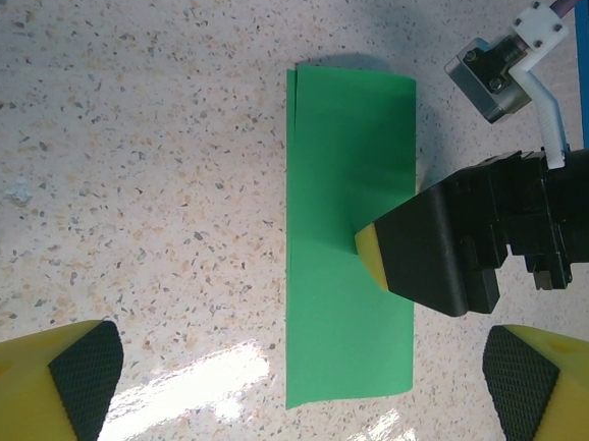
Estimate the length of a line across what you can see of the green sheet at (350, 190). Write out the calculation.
Physical size: about 20.1 cm
Edges: (350, 397), (351, 71)
Size in pixels = sqrt((351 - 350)^2 + (397 - 71)^2) = 326 px
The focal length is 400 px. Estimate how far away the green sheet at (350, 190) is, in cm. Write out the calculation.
Depth = focal length * physical size / size in pixels = 400 * 20.1 / 326 = 24.7 cm
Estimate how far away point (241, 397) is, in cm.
20.0
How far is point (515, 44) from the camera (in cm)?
18.6
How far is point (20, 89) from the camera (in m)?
0.145
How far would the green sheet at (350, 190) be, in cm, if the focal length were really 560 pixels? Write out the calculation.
Depth = focal length * physical size / size in pixels = 560 * 20.1 / 326 = 34.5 cm
